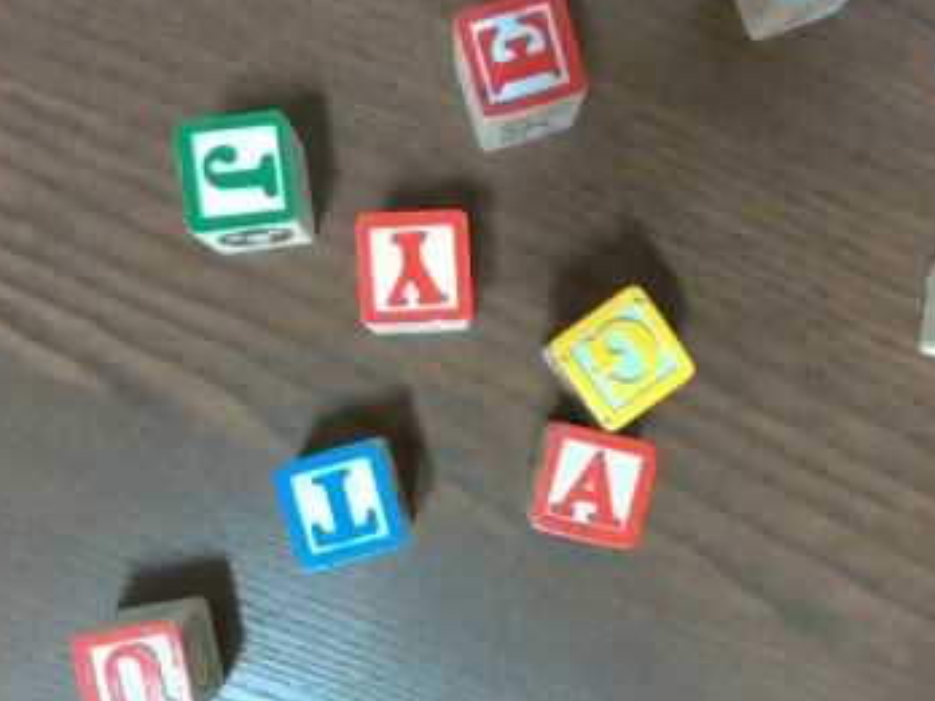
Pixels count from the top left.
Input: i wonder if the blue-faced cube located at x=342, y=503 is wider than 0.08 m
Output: No
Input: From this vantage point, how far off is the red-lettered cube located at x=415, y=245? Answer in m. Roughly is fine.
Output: ~0.24 m
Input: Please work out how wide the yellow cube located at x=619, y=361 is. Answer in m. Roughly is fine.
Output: ~0.03 m
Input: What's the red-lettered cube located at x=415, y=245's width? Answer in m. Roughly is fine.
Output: ~0.03 m
